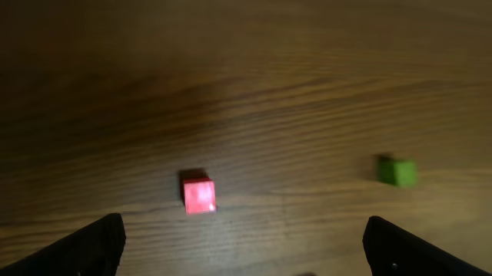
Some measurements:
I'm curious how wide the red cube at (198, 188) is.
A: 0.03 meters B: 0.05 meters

A: 0.03 meters

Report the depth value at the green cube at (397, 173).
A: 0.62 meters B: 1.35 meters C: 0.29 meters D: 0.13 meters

C: 0.29 meters

